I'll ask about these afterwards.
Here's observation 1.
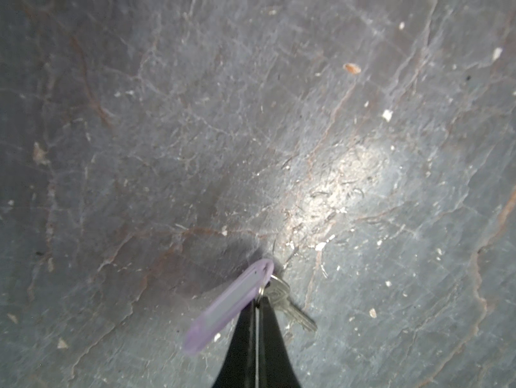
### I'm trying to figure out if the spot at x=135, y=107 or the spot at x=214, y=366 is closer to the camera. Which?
The spot at x=135, y=107

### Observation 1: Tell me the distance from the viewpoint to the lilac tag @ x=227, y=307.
0.110 metres

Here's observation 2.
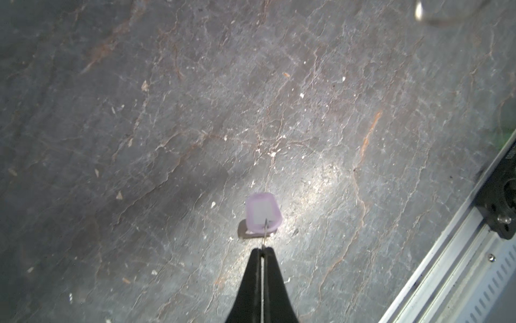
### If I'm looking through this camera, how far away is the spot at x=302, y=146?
0.185 metres

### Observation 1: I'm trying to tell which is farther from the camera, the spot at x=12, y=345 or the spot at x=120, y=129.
The spot at x=12, y=345

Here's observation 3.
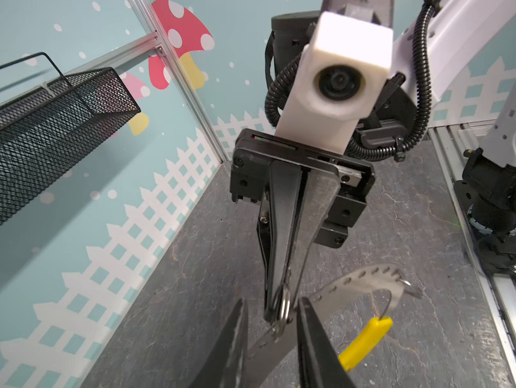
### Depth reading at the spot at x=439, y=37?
0.183 metres

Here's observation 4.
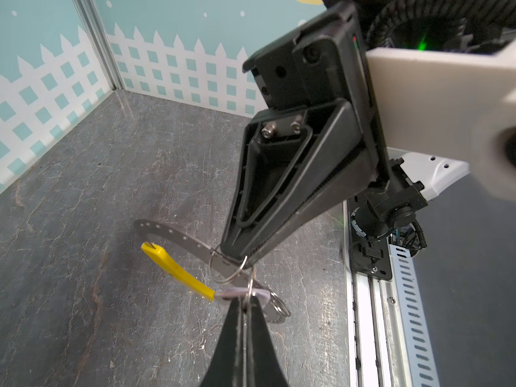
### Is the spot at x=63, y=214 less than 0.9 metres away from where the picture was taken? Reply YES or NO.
YES

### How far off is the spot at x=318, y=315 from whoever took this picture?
0.365 metres

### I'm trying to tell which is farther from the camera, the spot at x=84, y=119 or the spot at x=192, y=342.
The spot at x=84, y=119

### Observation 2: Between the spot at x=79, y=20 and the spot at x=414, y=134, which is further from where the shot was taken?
The spot at x=414, y=134

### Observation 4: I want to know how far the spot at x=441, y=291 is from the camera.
0.410 metres

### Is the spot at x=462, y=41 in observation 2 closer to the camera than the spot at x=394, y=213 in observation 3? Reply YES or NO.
YES

